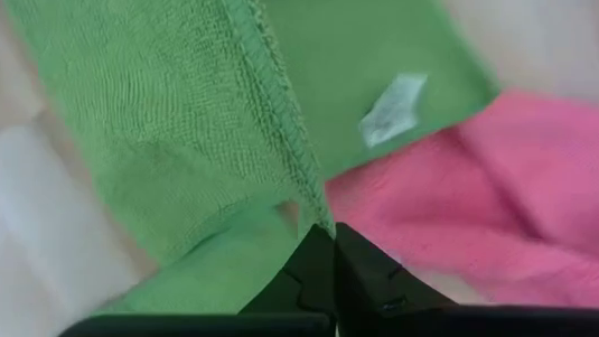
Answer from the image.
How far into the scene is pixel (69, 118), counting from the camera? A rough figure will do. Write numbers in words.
Sixteen centimetres.

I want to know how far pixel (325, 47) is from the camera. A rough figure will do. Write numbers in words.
Sixteen centimetres.

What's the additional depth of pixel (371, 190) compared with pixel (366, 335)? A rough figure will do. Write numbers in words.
Ten centimetres.

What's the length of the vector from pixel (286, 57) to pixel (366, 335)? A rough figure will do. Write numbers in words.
Twelve centimetres.

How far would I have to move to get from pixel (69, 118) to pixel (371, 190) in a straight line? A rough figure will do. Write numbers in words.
Fourteen centimetres.

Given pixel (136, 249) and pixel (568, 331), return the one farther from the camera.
Pixel (136, 249).

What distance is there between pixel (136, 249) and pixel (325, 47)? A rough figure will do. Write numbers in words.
Thirteen centimetres.

